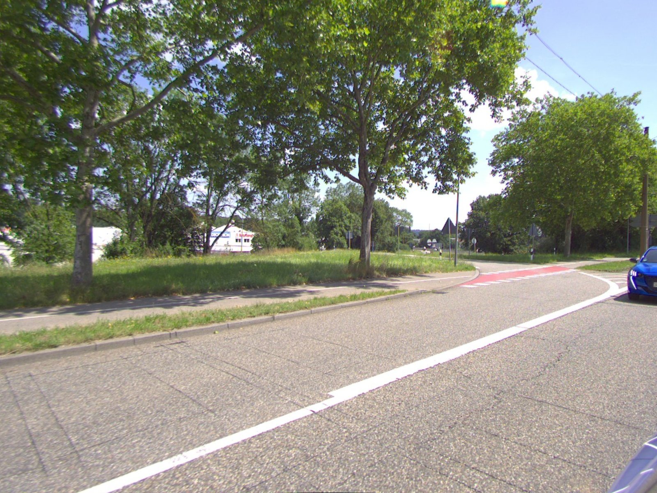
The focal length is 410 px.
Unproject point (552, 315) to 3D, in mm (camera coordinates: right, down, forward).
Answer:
(4563, 1352, 8283)

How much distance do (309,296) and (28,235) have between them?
2147 cm

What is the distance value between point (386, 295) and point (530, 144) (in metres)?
37.6

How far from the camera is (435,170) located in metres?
20.4

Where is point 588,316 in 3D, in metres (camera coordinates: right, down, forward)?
(5.28, 1.36, 8.29)

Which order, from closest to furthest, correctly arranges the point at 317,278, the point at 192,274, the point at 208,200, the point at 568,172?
1. the point at 317,278
2. the point at 192,274
3. the point at 568,172
4. the point at 208,200

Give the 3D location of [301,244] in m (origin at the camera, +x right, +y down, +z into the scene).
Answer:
(-4.20, -0.30, 63.90)

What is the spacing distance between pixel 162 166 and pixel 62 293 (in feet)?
91.9

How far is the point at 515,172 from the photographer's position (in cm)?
3985

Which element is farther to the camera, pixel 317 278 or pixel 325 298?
pixel 317 278

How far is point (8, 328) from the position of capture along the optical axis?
5.99 metres

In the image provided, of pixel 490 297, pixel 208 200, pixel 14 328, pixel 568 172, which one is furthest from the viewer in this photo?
pixel 208 200

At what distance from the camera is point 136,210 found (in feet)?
124

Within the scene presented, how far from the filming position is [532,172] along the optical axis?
118 feet

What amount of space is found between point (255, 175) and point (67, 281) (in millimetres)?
11312

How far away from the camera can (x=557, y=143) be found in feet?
121

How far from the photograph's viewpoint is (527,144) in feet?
140

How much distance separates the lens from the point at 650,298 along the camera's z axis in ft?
35.7

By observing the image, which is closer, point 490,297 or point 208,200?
point 490,297

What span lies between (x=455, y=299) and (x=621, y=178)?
2988 cm

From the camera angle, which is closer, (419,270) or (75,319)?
(75,319)

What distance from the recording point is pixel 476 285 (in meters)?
14.3

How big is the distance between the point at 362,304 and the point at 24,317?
21.7 ft
